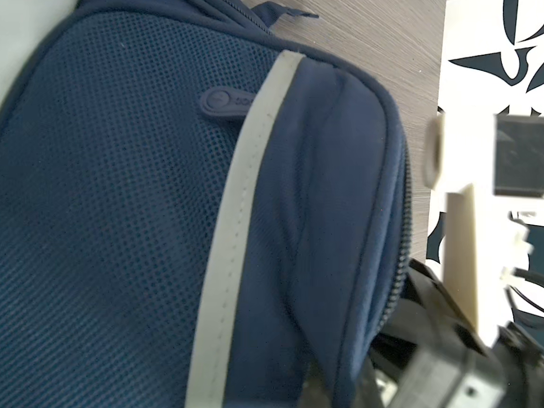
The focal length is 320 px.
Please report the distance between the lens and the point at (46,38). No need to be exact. 6 inches
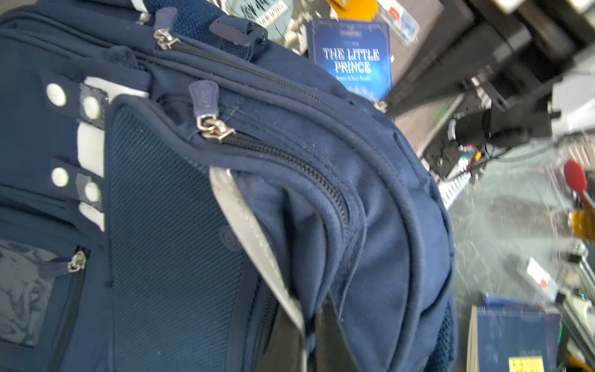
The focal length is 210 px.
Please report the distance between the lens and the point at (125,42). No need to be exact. 5 inches
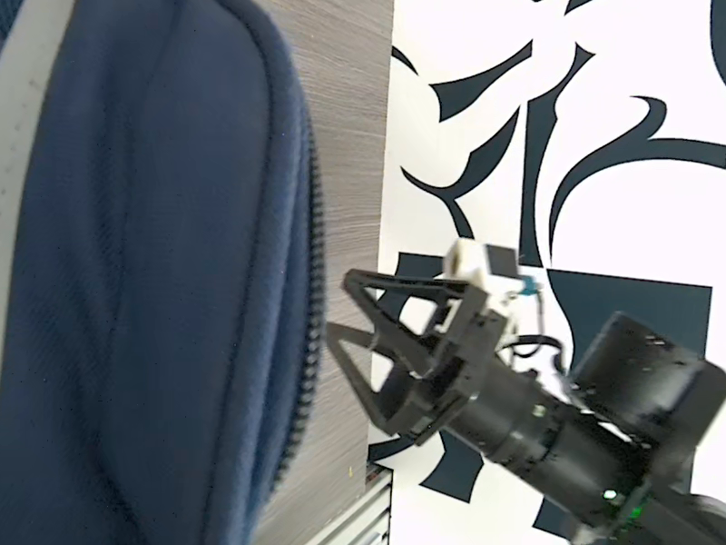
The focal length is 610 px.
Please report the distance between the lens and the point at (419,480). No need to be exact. 32 inches
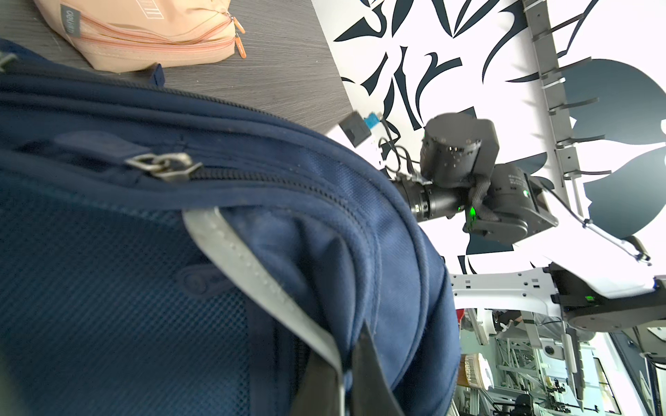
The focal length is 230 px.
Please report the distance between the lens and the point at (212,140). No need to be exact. 3 inches
